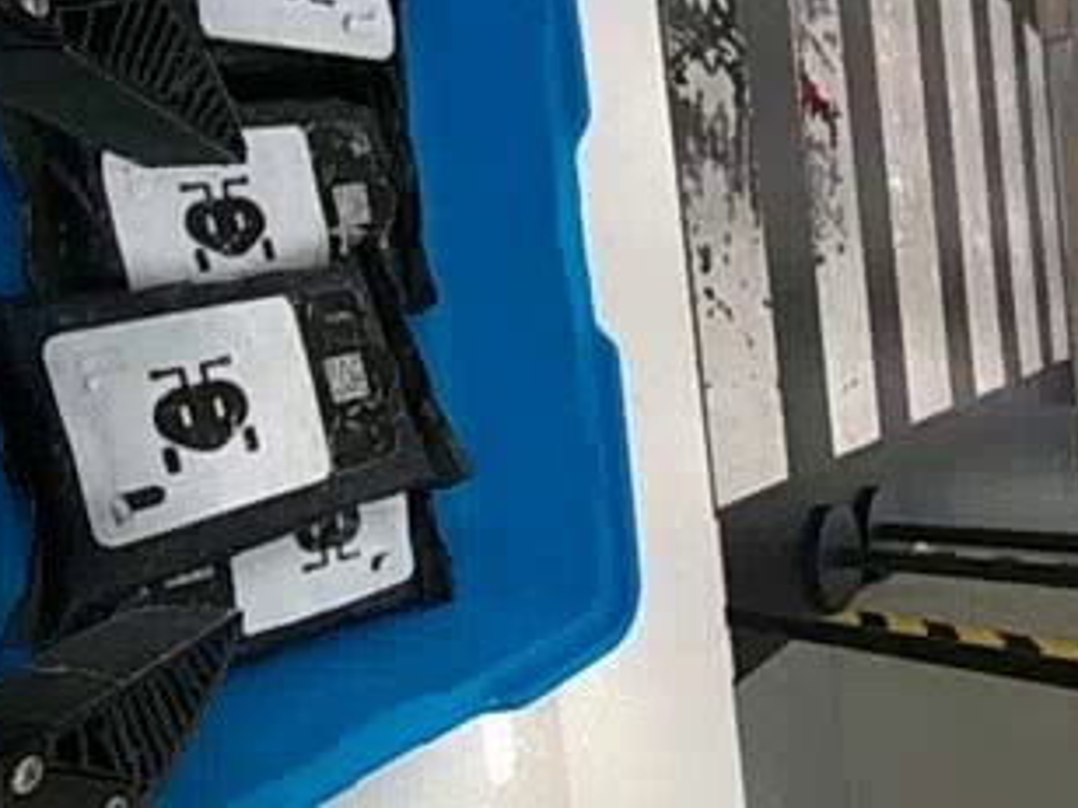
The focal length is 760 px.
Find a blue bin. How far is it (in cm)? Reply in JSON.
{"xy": [337, 704], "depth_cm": 23.1}
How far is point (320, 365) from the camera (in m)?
0.231
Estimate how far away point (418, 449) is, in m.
0.255
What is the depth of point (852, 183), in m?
2.650
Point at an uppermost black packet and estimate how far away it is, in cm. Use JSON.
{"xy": [183, 445], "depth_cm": 20.4}
